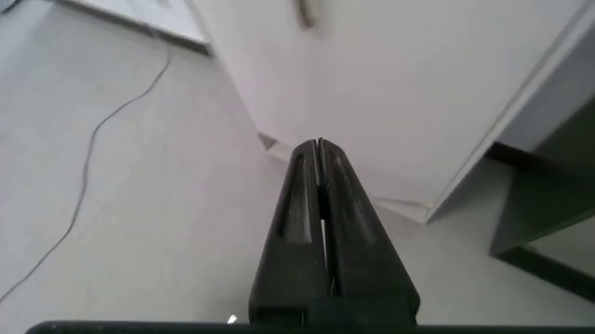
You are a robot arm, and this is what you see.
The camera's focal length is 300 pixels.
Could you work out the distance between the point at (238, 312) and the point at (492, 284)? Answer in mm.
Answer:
712 millimetres
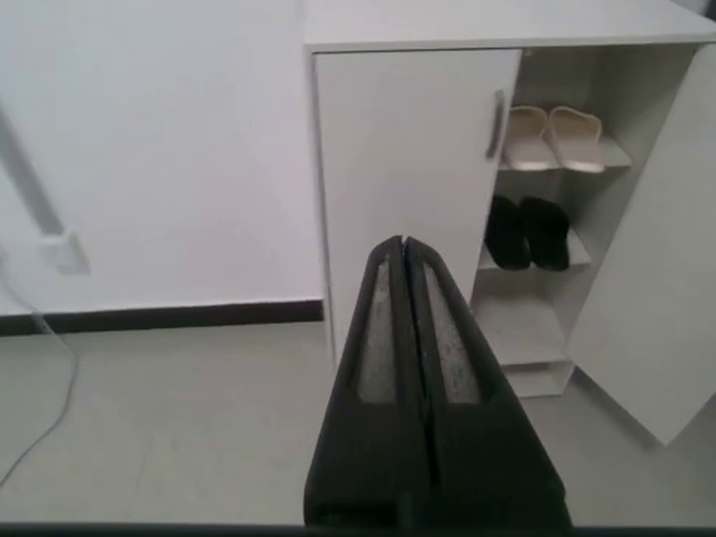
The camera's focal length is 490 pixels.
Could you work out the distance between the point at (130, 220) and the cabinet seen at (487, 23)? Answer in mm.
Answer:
877 millimetres
